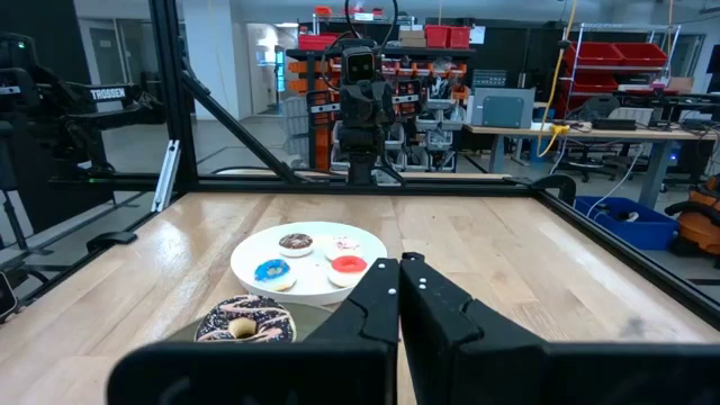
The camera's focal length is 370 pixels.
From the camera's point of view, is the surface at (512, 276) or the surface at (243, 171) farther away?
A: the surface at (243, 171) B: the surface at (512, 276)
A
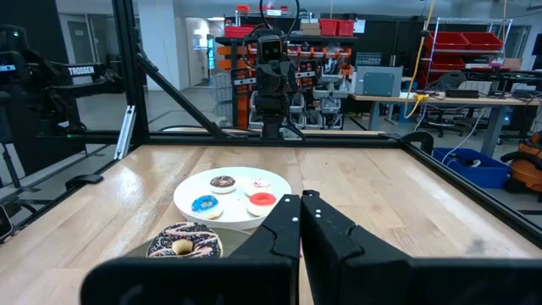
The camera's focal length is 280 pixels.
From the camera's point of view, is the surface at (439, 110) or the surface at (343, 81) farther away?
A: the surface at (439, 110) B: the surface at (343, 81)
A
